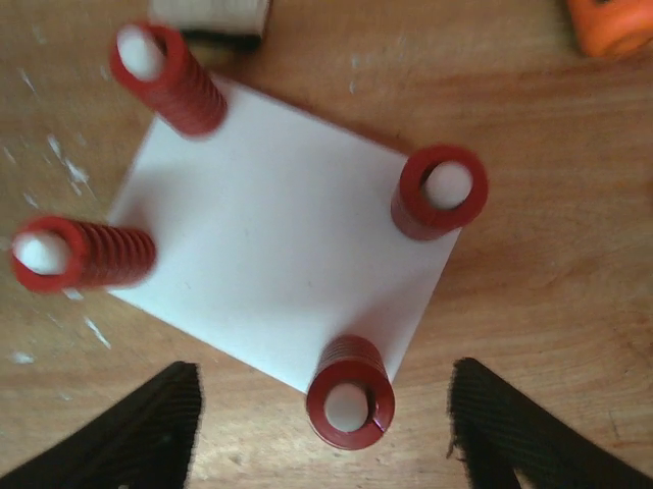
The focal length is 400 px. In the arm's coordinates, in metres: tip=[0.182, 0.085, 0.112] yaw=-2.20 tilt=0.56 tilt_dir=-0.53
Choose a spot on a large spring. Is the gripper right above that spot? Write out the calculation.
Large spring: pixel (350, 399)
Spot straight below the gripper: (338, 343)
Error right in the picture ≈ 0.005 m
Error up in the picture ≈ -0.015 m
Picture right, in the arm's axes = (cos(yaw), sin(yaw)) = (cos(-2.20), sin(-2.20)) = (-0.589, -0.808)
Picture up, in the arm's axes = (-sin(yaw), cos(yaw)) = (0.808, -0.589)
Move = error right × picture right + error up × picture up = 0.005 × (-0.589, -0.808) + (-0.015) × (0.808, -0.589) = (-0.015, 0.005) m
Goal = tip + move = (0.182, 0.085) + (-0.015, 0.005) = (0.167, 0.090) m
Length of the move = √((-0.015)² + 0.005²) = 0.016 m
Lined up (within 0.02 m)? 0.016 < 0.02, so yes
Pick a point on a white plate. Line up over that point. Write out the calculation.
White plate: pixel (274, 254)
Spot straight below the gripper: (338, 343)
Error right in the picture ≈ -0.032 m
Error up in the picture ≈ 0.035 m
Picture right, in the arm's axes = (cos(yaw), sin(yaw)) = (cos(-2.20), sin(-2.20)) = (-0.589, -0.808)
Picture up, in the arm's axes = (-sin(yaw), cos(yaw)) = (0.808, -0.589)
Move = error right × picture right + error up × picture up = -0.032 × (-0.589, -0.808) + 0.035 × (0.808, -0.589) = (0.047, 0.005) m
Goal = tip + move = (0.182, 0.085) + (0.047, 0.005) = (0.229, 0.090) m
Length of the move = √(0.047² + 0.005²) = 0.047 m
Already lined up (within 0.02 m)? 0.047 ≥ 0.02, so no
